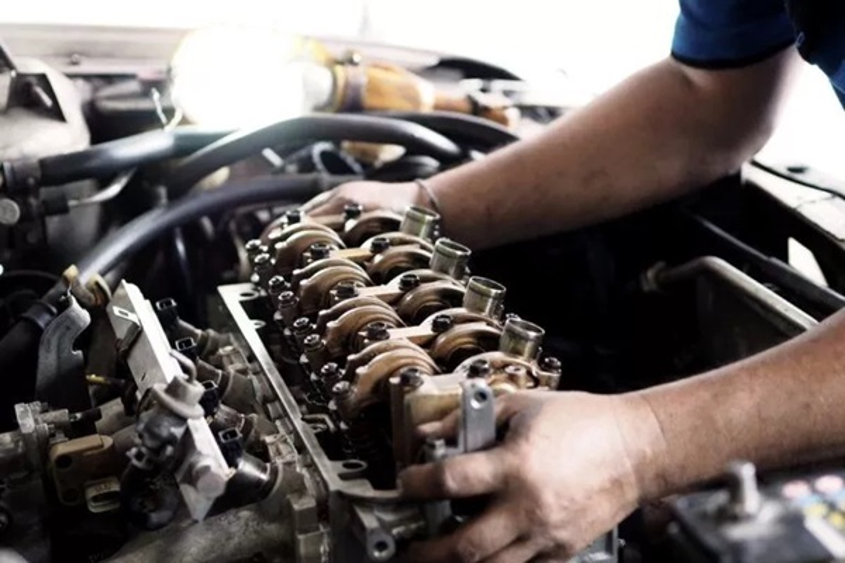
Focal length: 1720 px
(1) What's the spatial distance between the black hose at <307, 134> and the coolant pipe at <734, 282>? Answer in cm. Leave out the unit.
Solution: 40
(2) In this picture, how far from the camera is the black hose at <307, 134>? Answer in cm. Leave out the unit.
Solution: 153
